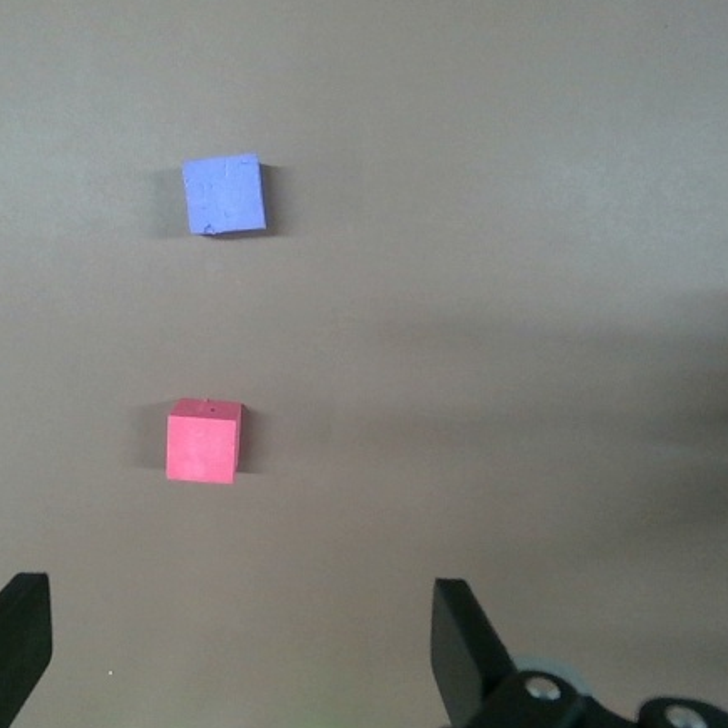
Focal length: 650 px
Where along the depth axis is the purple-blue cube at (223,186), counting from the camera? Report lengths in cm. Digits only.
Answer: 52.7
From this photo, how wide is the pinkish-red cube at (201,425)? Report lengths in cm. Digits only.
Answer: 6.2
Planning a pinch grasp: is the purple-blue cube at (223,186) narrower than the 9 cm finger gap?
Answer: Yes
